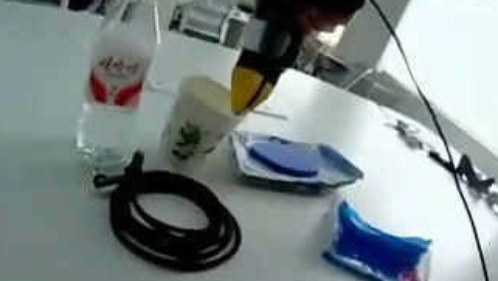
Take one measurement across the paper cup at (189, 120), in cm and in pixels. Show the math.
Physical size ~ 6.1 cm
Opposite edges: (170, 111), (224, 138)
Size in the image = sqrt((224 - 170)**2 + (138 - 111)**2) = 60 px
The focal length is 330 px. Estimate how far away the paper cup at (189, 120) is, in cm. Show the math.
Distance from the camera = focal length * physical size / size in the image = 330 * 6.1 / 60 = 33.5 cm
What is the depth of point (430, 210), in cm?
58.4
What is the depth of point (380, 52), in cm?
273.4
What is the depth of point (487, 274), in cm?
45.3
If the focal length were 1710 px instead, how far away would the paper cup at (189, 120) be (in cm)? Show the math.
Distance from the camera = focal length * physical size / size in the image = 1710 * 6.1 / 60 = 173.8 cm
